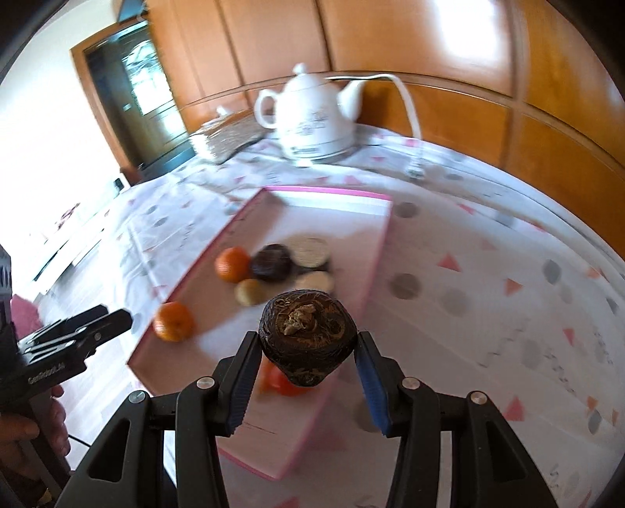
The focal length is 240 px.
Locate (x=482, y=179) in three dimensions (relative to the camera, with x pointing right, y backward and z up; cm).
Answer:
(28.5, -29.3, 15.1)

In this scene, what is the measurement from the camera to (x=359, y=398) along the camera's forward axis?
0.531 ft

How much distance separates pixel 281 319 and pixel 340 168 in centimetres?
31.0

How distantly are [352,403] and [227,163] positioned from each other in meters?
0.56

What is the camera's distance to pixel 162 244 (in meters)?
0.35

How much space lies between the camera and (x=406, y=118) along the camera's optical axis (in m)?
0.36

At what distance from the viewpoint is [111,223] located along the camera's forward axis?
462mm

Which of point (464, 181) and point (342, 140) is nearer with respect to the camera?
point (464, 181)

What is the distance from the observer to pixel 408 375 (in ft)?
0.55

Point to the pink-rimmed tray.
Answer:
(376, 249)

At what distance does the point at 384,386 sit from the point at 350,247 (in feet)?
0.65

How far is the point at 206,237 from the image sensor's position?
334 mm

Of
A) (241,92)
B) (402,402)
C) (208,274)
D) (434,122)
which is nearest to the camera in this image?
(402,402)

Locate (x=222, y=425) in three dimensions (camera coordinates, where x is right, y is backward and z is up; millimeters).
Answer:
(-27, -60, -48)

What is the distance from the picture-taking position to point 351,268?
0.24 meters

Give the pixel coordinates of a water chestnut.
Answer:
(309, 336)

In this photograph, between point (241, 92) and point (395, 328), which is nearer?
point (395, 328)

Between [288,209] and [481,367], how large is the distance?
0.30 meters

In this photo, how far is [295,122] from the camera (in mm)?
356
